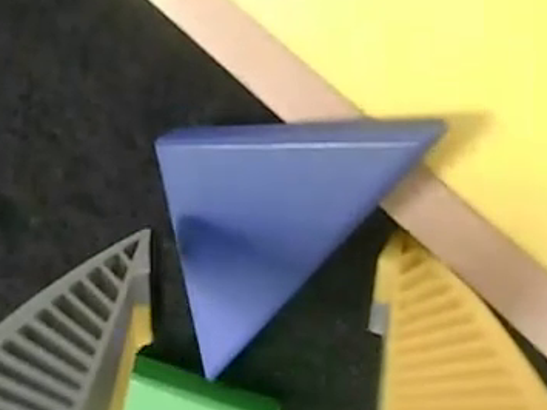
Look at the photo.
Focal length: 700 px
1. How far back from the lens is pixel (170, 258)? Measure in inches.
5.4
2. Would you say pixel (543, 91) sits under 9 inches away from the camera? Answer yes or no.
Yes.
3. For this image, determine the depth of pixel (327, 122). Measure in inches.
4.5
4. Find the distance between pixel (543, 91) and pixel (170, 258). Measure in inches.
2.8
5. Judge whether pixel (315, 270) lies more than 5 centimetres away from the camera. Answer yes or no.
Yes.
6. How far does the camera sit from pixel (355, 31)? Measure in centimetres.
11.1
